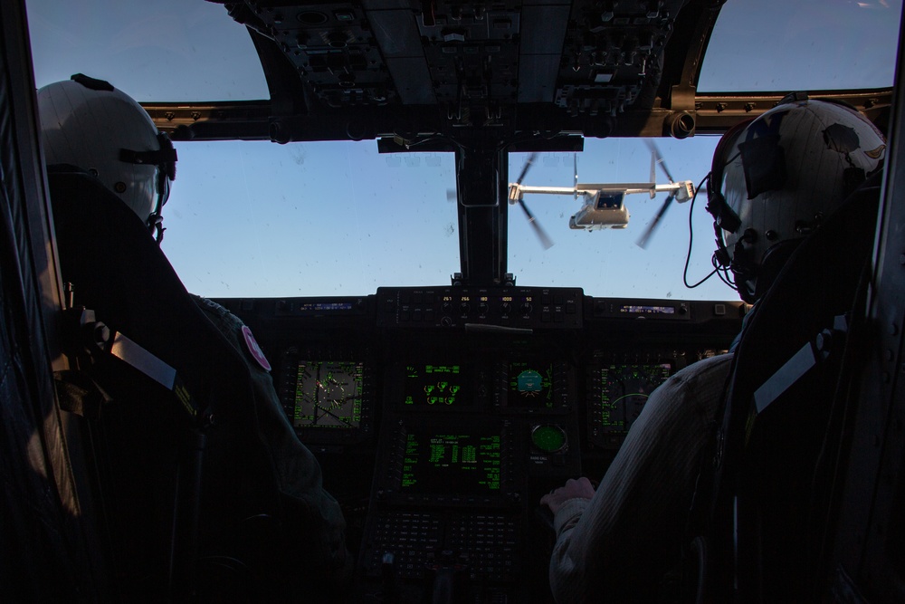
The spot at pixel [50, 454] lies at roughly 676 millimeters from the camera.
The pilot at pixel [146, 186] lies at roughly 1058 millimeters from the camera.
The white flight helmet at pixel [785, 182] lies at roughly 874 millimeters from the camera.
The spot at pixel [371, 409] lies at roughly 1559 millimeters from the camera.
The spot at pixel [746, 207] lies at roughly 925 millimeters from the camera.
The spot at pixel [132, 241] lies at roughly 792 millimeters from the camera.
